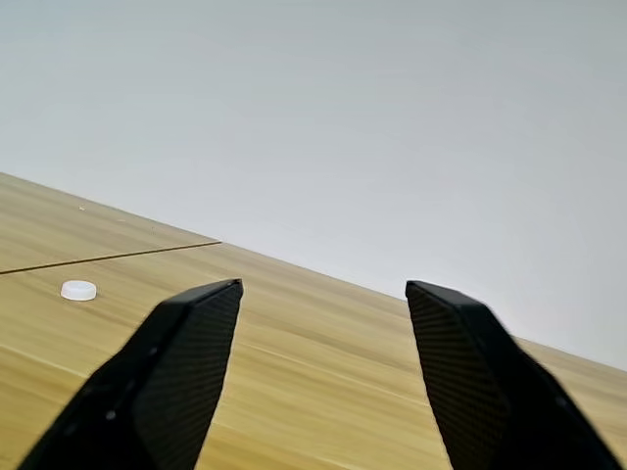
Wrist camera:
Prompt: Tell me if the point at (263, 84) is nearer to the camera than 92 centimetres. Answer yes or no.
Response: yes

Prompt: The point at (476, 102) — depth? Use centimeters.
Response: ~63.3 centimetres

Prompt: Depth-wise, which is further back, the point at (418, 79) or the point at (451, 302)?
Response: the point at (418, 79)

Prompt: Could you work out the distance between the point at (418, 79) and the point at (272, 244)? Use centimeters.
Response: ~47.7 centimetres

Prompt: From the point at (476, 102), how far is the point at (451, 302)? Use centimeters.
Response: ~72.2 centimetres

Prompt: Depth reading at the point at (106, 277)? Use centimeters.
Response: ~34.2 centimetres

